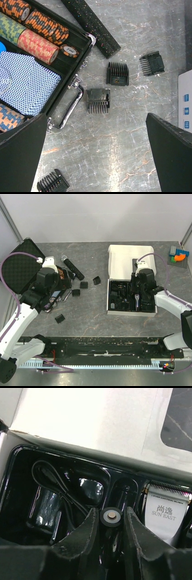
1. I want the depth gap: how far behind pixel <107, 579> is pixel <5, 518>? Roughly is fine.
about 0.04 metres
2. I want the depth gap: how far behind pixel <130, 488> is pixel <60, 525>? Roughly is fine.
about 0.03 metres
3. I want the depth gap: how far behind pixel <132, 536> is pixel <168, 513>? Roughly is fine.
about 0.09 metres
4. Estimate how far from the lens the silver clipper at <166, 515> is. Roughly is fine.
about 0.17 metres
